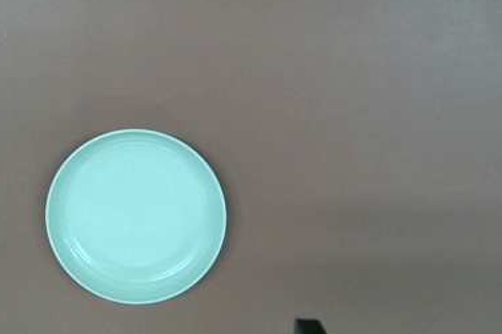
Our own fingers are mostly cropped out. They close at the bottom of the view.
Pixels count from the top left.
Query: Say whether the mint-green plate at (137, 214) is left of the gripper. (yes/no)
Result: Yes
Query: Approach-axis distance from fingertips to the mint-green plate, please. Reply in plain English.
Result: Around 41.5cm forward.
